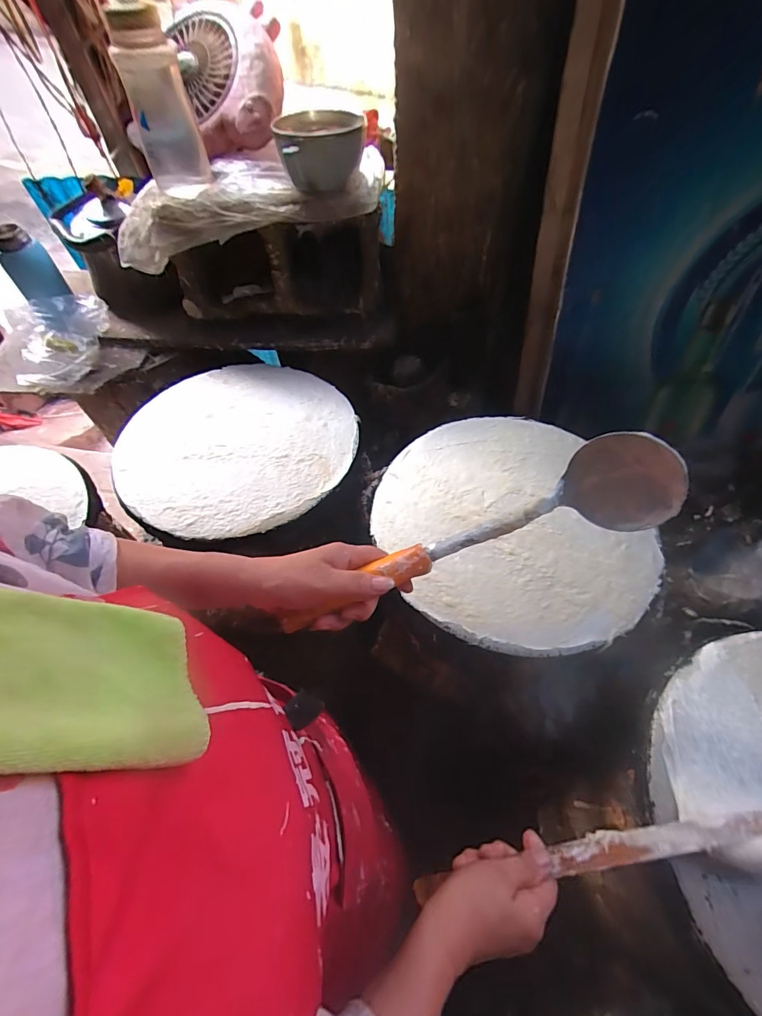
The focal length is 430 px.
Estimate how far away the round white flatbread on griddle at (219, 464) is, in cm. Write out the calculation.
Edge pixels: (112, 453), (357, 453)
Real size ≈ 39.7 cm
Apparent size = 357 − 112 = 245 px
Distance from the camera = focal length × real size / apparent size = 430 × 39.7 / 245 = 69.7 cm
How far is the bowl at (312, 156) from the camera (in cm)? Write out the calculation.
Edge pixels: (273, 138), (365, 138)
Real size ≈ 14.9 cm
Apparent size = 365 − 273 = 92 px
Distance from the camera = focal length × real size / apparent size = 430 × 14.9 / 92 = 69.6 cm
